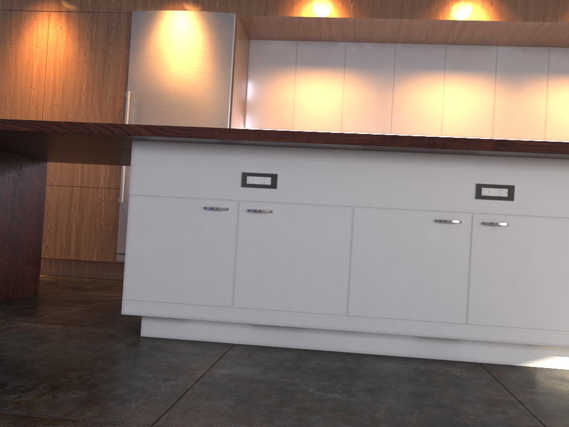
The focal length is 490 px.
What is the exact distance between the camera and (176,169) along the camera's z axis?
88.8 inches

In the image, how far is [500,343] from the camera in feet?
7.15

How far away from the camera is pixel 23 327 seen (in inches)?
92.5

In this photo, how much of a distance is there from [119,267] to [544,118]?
4.23m

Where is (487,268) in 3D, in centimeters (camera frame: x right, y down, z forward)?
(79, 19, 213)

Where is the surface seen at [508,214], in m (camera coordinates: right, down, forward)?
(0.88, -0.04, 2.13)

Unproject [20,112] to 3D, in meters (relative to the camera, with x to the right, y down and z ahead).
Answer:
(-2.64, -1.03, 4.55)

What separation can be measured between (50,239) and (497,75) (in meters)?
4.48

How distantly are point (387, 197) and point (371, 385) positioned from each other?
82 centimetres

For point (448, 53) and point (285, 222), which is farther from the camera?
point (448, 53)

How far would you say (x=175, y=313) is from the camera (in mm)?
2242

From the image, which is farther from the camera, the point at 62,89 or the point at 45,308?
the point at 62,89

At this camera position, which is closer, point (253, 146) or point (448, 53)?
point (253, 146)

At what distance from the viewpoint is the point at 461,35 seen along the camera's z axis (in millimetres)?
4569

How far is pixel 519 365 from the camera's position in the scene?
7.12ft

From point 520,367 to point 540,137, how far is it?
3.23 meters

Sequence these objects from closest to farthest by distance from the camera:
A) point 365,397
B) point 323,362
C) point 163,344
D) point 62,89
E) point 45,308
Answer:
point 365,397 → point 323,362 → point 163,344 → point 45,308 → point 62,89

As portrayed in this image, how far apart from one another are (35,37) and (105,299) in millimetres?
2795

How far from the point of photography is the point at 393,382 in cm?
181

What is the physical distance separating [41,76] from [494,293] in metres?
4.38

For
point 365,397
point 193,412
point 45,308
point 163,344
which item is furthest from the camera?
point 45,308

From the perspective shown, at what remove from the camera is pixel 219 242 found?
223 cm

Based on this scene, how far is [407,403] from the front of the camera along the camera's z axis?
62.6 inches
